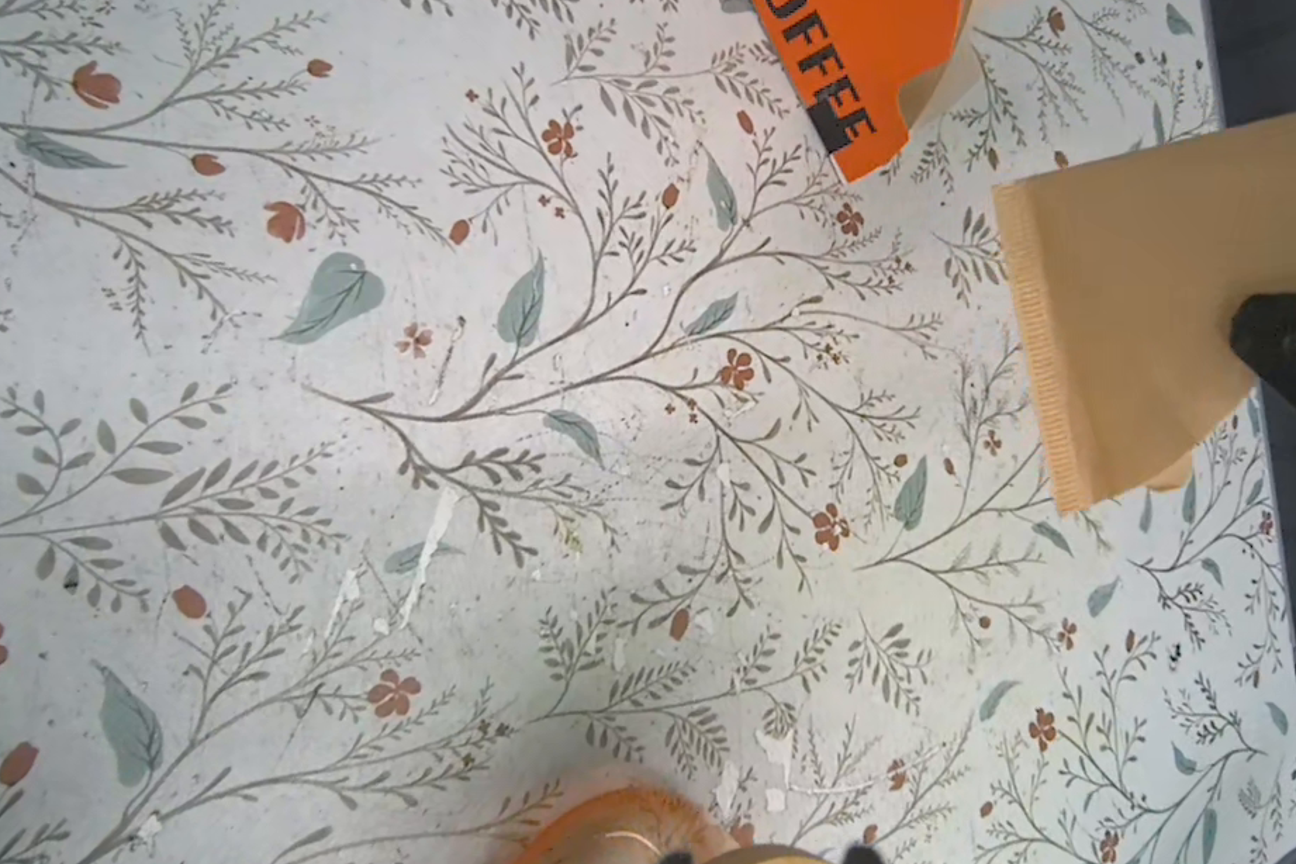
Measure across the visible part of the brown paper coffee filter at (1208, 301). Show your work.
Actual size ≈ 7.5 cm
Edge pixels: (1172, 144), (1234, 411)
Apparent size = √((1234 - 1172)² + (411 - 144)²) = 274 px
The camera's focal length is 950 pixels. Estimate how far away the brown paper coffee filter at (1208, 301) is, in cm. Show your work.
Distance from the camera = focal length · actual size / apparent size = 950 · 7.5 / 274 = 26.0 cm
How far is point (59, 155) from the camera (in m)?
0.254
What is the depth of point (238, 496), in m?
0.271
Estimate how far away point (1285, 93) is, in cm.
67.0
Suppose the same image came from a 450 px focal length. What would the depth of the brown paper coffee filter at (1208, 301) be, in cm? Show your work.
Distance from the camera = focal length · actual size / apparent size = 450 · 7.5 / 274 = 12.3 cm
